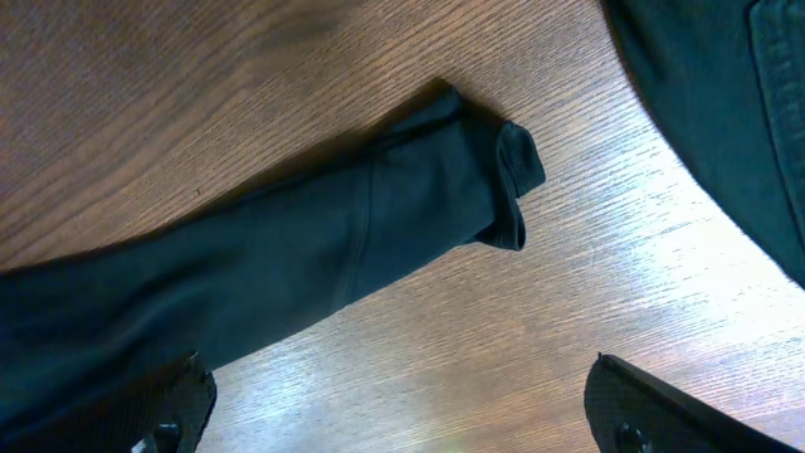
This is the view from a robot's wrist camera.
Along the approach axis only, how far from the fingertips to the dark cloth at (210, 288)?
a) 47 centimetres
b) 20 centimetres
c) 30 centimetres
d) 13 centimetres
d
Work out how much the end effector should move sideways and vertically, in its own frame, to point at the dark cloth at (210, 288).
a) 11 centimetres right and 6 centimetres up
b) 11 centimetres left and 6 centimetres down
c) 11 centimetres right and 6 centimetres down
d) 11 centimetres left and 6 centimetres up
b
